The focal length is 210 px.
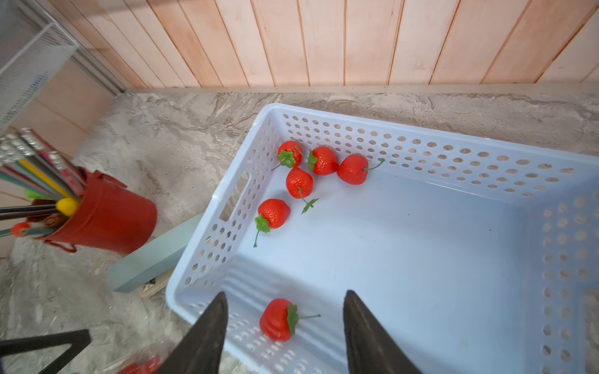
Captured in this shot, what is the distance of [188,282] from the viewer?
0.745 feet

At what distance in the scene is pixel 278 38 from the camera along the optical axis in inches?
15.05

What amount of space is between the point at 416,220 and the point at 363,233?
0.215ft

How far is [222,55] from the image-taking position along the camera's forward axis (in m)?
0.435

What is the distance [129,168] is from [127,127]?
0.133 m

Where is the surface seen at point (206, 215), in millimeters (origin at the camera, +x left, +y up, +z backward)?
(93, -33, -242)

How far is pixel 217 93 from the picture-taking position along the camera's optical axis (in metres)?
0.480

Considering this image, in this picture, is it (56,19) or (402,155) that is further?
(56,19)

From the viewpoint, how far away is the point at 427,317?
0.723 feet

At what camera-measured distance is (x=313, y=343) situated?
23.9 centimetres

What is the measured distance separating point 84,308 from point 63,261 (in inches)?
4.53

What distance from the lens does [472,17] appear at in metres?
0.277

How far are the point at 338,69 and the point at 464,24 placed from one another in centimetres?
18.2

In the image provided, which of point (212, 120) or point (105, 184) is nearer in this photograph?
point (105, 184)

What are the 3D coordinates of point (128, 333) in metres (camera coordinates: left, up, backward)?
(0.225, -0.198, -0.298)

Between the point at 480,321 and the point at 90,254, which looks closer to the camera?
the point at 480,321

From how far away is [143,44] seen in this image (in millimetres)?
469
